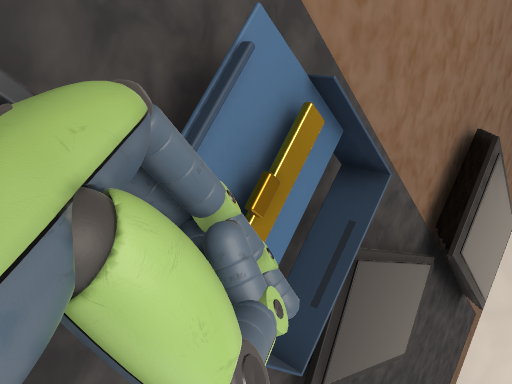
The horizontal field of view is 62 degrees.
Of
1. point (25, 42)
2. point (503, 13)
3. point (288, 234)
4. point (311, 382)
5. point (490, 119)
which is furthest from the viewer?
point (490, 119)

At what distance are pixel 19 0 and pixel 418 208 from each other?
28.77 inches

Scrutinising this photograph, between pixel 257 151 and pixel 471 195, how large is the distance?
24.07 inches

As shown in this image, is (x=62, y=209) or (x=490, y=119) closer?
(x=62, y=209)

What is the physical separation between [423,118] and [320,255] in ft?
1.329

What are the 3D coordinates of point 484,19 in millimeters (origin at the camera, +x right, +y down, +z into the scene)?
(448, -338, 833)

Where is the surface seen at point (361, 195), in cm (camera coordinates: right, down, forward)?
(11.1, 0.4, 44.5)

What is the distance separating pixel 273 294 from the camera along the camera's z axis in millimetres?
149

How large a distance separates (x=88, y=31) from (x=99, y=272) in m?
0.237

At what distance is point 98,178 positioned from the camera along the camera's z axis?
8.6 centimetres

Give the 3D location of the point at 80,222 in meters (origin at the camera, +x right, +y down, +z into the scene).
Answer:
(-0.031, 0.005, 0.076)

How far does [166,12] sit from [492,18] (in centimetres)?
81.6

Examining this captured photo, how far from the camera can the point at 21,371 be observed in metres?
0.061

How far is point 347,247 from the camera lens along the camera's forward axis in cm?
42.7

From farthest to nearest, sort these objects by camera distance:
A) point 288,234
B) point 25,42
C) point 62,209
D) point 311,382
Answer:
point 311,382, point 288,234, point 25,42, point 62,209

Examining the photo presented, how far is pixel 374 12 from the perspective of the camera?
0.530 meters

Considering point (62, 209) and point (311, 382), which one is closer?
point (62, 209)

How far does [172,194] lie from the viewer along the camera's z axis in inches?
5.98

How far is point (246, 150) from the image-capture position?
11.95 inches

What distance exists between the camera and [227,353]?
3.75 inches

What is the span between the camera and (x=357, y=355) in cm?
61.5

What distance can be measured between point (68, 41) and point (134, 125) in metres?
0.192

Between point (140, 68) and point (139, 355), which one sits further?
point (140, 68)
